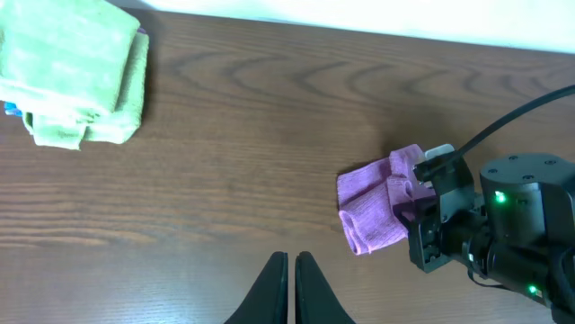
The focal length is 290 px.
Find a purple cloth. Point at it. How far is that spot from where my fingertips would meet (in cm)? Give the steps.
Where the fingertips would meet: pixel (286, 265), depth ≈ 9.5 cm
Purple cloth: pixel (380, 185), depth ≈ 43.7 cm
Forward = object depth - fingertip depth = 43.7 - 9.5 = 34.2 cm
Right of the fingertips ≈ 13.7 cm
Down from the fingertips ≈ 0.1 cm
Straight-line distance = √(forward² + right² + down²) = √(34.2² + 13.7² + 0.1²) = 36.8 cm
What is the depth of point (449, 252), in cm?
31.2
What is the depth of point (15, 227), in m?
0.357
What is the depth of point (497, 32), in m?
0.569
